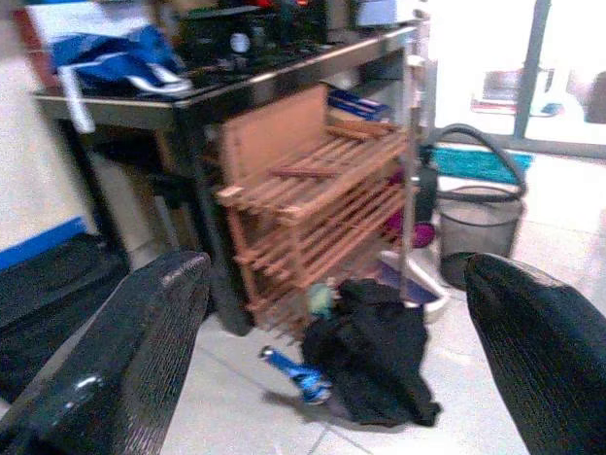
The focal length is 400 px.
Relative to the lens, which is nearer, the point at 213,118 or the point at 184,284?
the point at 184,284

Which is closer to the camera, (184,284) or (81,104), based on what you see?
(184,284)

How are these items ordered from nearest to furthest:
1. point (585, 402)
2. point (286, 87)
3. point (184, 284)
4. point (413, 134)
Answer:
point (585, 402) < point (184, 284) < point (413, 134) < point (286, 87)

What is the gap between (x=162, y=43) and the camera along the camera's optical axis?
1.094 m

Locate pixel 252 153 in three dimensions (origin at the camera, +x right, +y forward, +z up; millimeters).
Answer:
(-132, 1045, 194)

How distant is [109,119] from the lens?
0.976 m

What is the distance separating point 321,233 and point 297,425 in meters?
0.484

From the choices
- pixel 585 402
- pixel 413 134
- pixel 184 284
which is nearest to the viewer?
pixel 585 402

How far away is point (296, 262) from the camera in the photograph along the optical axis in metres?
0.906

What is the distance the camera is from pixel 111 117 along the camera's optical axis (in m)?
0.968

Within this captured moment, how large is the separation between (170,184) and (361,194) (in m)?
0.588

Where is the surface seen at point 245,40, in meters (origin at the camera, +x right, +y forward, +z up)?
(-0.162, 1.113, 0.523)

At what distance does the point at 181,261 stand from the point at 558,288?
3.00 inches

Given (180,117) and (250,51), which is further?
(250,51)

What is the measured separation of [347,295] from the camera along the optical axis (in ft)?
2.834

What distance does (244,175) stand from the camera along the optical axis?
3.395 ft

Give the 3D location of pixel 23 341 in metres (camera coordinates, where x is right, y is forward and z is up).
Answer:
(-0.707, 1.007, -0.289)

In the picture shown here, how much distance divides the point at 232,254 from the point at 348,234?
1.029 ft

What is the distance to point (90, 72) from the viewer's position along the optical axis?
98.7 cm

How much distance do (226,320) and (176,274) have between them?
3.738 ft

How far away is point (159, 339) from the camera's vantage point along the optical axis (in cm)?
7.2

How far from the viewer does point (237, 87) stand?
93.8 centimetres

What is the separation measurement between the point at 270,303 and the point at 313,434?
379 millimetres
